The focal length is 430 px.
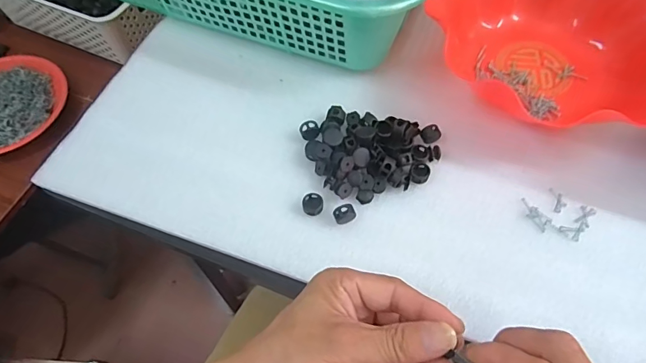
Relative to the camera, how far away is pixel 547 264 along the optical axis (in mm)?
333

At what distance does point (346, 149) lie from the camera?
0.367m

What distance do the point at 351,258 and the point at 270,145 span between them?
0.128 metres

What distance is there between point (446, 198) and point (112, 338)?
0.985m

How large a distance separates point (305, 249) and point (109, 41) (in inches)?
21.92

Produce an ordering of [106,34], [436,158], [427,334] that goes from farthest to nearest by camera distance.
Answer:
1. [106,34]
2. [436,158]
3. [427,334]

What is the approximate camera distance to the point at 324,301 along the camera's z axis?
25.9cm

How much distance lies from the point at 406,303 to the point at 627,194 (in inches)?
9.54

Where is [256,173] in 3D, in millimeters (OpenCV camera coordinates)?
(-58, -7, 380)

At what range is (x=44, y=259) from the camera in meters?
0.960

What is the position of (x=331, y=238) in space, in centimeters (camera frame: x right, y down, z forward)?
(0.7, 4.6, 34.8)

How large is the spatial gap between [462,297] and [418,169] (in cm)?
10.9

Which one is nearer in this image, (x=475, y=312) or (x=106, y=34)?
(x=475, y=312)

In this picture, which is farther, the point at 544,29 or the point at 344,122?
the point at 544,29

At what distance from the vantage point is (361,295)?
0.859 ft

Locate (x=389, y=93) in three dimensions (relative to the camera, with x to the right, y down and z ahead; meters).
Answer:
(0.064, -0.085, 0.415)

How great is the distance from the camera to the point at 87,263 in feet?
3.328

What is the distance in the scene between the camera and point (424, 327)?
0.788 ft

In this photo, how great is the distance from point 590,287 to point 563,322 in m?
0.038

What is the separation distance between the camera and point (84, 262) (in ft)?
3.314

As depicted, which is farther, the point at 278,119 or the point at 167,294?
the point at 167,294

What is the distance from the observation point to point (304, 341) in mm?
234

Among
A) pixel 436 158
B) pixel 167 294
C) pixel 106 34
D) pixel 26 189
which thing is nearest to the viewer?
pixel 436 158
